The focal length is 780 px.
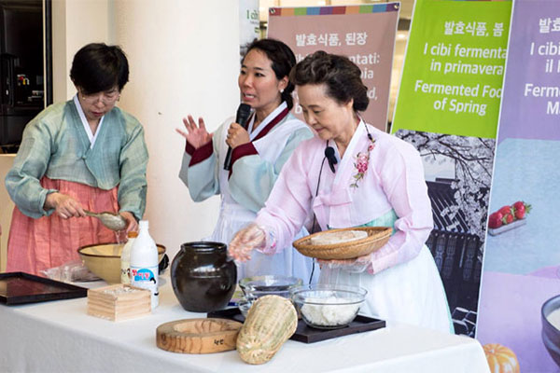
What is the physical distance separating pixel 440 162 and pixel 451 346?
1.81m

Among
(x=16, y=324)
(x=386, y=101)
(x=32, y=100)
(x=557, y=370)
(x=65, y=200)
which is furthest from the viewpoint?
(x=32, y=100)

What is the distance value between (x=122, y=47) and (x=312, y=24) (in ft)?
3.18

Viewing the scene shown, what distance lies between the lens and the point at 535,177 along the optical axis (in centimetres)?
330

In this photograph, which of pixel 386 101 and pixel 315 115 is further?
pixel 386 101

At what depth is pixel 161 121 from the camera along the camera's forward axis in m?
3.80

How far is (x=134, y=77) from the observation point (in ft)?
12.5

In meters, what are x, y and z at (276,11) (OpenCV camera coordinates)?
(-0.02, -0.93, 4.14)

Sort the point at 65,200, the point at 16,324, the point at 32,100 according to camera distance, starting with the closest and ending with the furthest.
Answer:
the point at 16,324 → the point at 65,200 → the point at 32,100

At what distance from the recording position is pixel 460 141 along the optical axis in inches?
137

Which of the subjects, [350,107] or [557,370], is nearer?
[350,107]

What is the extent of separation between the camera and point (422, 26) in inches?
141

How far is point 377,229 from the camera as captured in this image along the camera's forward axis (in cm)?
224

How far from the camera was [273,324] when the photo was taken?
169cm

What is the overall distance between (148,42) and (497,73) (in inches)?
64.4

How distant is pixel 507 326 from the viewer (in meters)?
3.36

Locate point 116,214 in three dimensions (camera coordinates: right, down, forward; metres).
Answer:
(-0.57, 0.10, 2.70)

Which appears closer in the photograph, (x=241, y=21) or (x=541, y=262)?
(x=541, y=262)

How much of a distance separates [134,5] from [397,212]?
2010mm

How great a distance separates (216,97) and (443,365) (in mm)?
2315

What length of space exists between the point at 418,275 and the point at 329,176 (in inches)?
16.1

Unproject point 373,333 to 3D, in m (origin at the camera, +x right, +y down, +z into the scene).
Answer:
(0.23, 0.36, 1.91)

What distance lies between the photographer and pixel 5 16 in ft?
14.9
